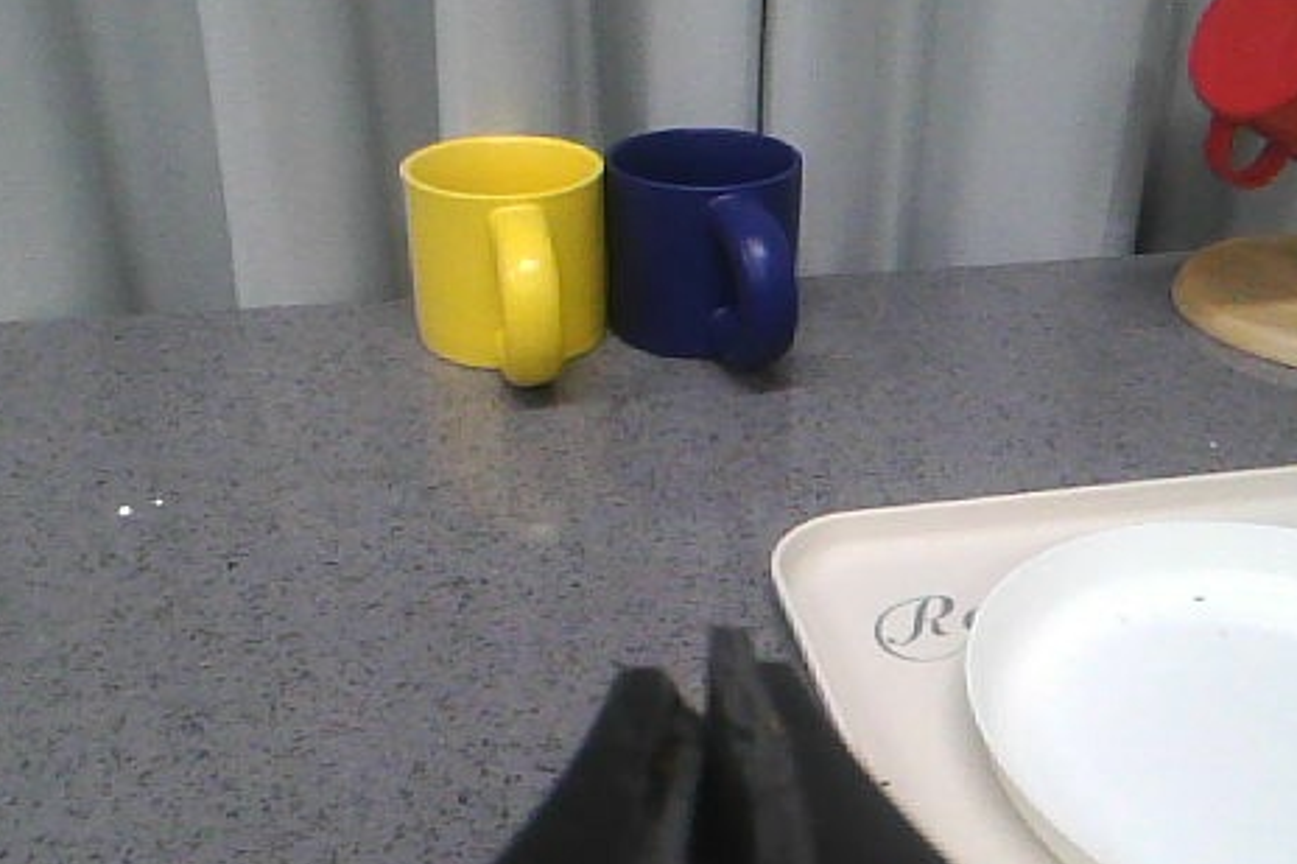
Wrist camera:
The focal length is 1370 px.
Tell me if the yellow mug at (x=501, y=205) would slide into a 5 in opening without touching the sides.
yes

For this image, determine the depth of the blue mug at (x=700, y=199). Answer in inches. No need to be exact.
23 in

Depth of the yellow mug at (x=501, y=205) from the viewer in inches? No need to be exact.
22 in

